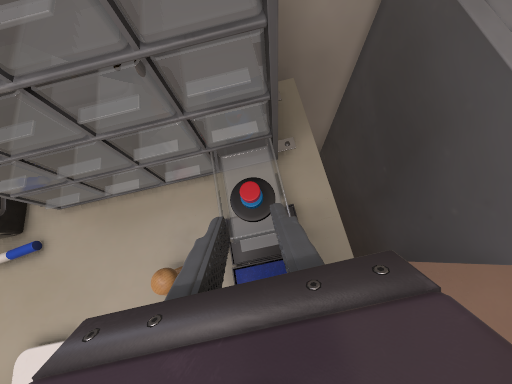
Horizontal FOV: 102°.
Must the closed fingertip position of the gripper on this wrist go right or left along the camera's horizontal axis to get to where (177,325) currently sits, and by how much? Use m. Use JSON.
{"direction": "left", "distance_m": 0.017}

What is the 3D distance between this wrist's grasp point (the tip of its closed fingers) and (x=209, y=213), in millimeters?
174

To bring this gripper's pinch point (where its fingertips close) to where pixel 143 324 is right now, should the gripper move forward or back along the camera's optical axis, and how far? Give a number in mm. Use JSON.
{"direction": "back", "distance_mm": 119}

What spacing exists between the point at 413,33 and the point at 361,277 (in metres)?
0.393

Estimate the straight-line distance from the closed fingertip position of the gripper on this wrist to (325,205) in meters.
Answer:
0.184

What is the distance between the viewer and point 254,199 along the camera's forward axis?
0.906ft

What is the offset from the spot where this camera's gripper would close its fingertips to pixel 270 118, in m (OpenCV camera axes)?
(0.024, -0.120, 0.079)

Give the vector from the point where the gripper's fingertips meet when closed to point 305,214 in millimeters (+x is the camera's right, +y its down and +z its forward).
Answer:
(83, 8, 142)

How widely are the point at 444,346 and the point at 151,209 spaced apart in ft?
1.248

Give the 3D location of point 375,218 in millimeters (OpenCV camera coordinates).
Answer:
(297, 66, 517)

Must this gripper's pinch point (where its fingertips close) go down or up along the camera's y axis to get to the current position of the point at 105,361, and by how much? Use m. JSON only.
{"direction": "down", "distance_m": 0.018}

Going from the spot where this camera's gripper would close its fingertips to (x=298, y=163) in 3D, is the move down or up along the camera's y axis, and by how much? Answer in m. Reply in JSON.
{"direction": "up", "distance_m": 0.075}

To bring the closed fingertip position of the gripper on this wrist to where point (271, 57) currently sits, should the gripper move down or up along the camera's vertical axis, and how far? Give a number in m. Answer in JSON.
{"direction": "up", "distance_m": 0.139}

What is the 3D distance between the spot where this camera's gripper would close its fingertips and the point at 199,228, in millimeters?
178

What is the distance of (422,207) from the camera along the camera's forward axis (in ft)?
1.157

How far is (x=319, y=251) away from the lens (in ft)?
1.010

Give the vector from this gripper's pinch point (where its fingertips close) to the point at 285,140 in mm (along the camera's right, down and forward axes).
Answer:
(57, -117, 182)

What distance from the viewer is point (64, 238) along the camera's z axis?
35.4 cm

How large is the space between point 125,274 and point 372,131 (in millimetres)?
537

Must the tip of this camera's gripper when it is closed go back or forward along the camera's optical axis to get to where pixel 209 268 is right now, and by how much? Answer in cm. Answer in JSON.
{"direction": "back", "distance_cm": 7.1}
